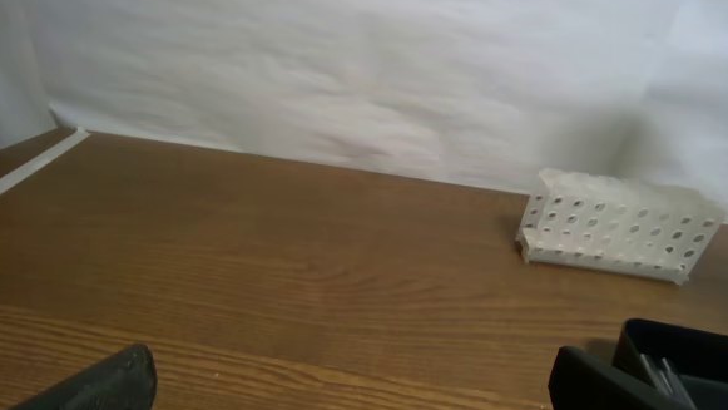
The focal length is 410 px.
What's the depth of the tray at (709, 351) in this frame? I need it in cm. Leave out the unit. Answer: 32.1
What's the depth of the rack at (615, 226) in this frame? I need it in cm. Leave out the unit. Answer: 43.1
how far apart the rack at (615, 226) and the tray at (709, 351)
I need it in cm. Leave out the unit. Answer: 14.8
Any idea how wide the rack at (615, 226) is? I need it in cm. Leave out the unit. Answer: 10.2
